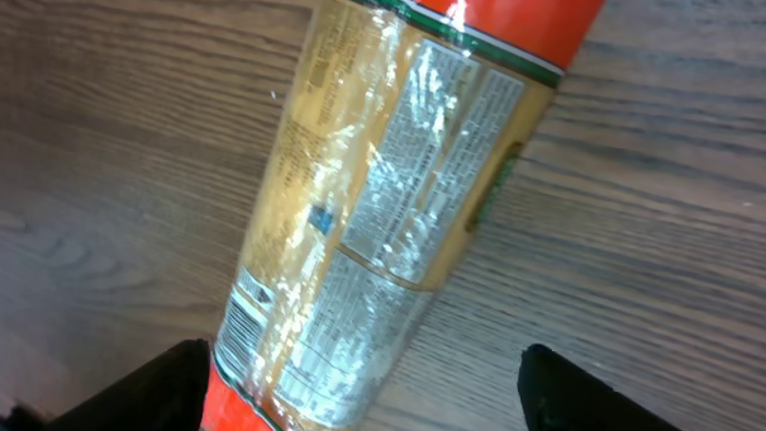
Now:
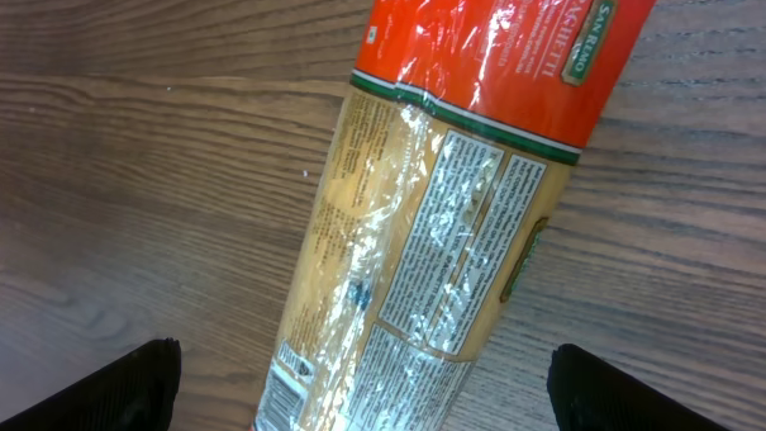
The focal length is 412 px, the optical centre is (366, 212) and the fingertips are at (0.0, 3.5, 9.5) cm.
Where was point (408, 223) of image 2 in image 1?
[375, 143]
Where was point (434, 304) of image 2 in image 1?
[398, 230]
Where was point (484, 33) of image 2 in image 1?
out of view
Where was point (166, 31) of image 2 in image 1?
out of view
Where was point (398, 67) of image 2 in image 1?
out of view
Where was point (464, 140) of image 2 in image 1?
[439, 50]
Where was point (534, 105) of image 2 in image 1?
[518, 14]
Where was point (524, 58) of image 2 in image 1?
out of view
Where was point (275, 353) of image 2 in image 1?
[235, 280]
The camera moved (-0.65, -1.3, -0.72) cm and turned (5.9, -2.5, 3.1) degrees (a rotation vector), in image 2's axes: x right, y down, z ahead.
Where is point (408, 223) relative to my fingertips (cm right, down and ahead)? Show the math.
Same point in image 1: (375, 143)
Lens distortion: small
With the camera's turn undone = (375, 143) rotated by (-5.9, 2.5, -3.1) degrees = (390, 185)
Shift in y = 185 − 223 = -38 px
Pixels from centre = 185 − 212 = -27 px
Depth = (focal length × move down − pixels from centre × move ahead) / shift = (412 × (-1.3) − (-27) × (-0.72)) / (-38) = (-535.6 − 19.44) / (-38) = -555.04 / (-38) = 14.6 cm
Right of the camera = (x − centre x) × depth / focal length = (408 − 366) × 14.6 / 412 = 1.5 cm
Down from the camera = (y − centre y) × depth / focal length = (223 − 212) × 14.6 / 412 = 0.4 cm
Offset = (right, down, depth) − fingertips = (1.5, 0.4, 14.6) − (0.0, 3.5, 9.5) = (1.5, -3.1, 5.1) cm
Between the fingers? no
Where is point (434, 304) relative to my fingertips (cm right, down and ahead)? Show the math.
Same point in image 1: (398, 230)
Lens distortion: small
With the camera's turn undone = (398, 230) rotated by (-5.9, 2.5, -3.1) degrees = (419, 271)
Shift in y = 271 − 304 = -33 px
Pixels from centre = 271 − 212 = 59 px
Depth = (focal length × move down − pixels from centre × move ahead) / shift = (412 × (-1.3) − 59 × (-0.72)) / (-33) = (-535.6 − (-42.48)) / (-33) = -493.12 / (-33) = 14.9 cm
Right of the camera = (x − centre x) × depth / focal length = (434 − 366) × 14.9 / 412 = 2.5 cm
Down from the camera = (y − centre y) × depth / focal length = (304 − 212) × 14.9 / 412 = 3.3 cm
Offset = (right, down, depth) − fingertips = (2.5, 3.3, 14.9) − (0.0, 3.5, 9.5) = (2.5, -0.2, 5.4) cm
Between the fingers? no
